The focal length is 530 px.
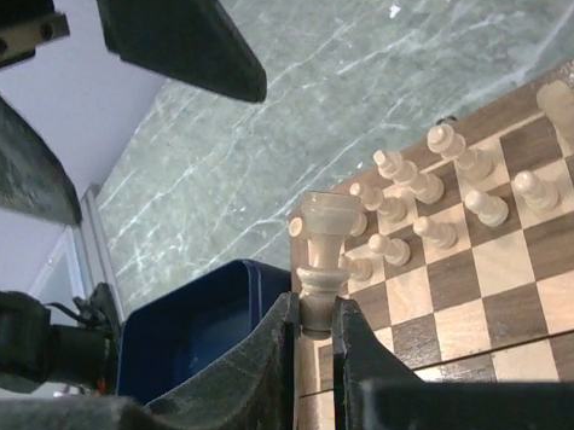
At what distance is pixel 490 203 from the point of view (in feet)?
0.886

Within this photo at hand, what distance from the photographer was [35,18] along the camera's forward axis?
0.662 feet

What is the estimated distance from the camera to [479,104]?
0.343 m

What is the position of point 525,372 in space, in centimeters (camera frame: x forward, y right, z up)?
(24.3, 11.7, -7.7)

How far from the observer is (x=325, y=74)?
0.479m

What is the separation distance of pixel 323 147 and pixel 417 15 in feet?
0.426

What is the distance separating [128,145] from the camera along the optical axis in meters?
0.767

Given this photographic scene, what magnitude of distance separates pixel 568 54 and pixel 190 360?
0.402 meters

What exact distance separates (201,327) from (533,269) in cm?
32.4

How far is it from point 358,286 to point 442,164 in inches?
3.76

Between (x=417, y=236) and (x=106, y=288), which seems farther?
(x=106, y=288)

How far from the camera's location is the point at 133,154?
747 mm

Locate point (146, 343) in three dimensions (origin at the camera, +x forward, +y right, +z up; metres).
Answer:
(0.494, -0.128, -0.119)

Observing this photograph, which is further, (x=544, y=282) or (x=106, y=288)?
(x=106, y=288)

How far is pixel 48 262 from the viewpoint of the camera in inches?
33.80

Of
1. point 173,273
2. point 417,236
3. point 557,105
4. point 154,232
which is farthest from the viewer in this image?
point 154,232

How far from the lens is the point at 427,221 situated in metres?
0.292

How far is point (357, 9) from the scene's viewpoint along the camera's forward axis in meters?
0.473

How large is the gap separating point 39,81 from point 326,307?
26.11 inches

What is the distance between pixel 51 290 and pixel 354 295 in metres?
0.618

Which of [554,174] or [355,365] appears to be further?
[554,174]

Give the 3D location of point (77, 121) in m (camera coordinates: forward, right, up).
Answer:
(0.745, -0.279, 0.125)

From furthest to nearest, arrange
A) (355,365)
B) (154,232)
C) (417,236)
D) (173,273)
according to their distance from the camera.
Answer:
(154,232) > (173,273) > (417,236) > (355,365)
